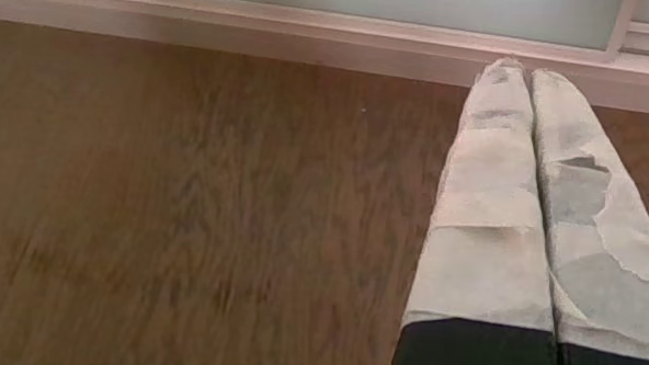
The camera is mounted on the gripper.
<question>Distance from the surface at (254, 11) to the surface at (205, 84)?</question>
<answer>About 11.3 cm</answer>
<question>How long would a straight line from the surface at (14, 182) to the surface at (554, 59) be?</question>
<answer>About 60.8 cm</answer>
<question>The surface at (205, 84) — depth?</question>
<answer>About 86.5 cm</answer>
<question>Is the camera more than 120 cm away from the surface at (154, 266)? True or false?</question>
<answer>False</answer>
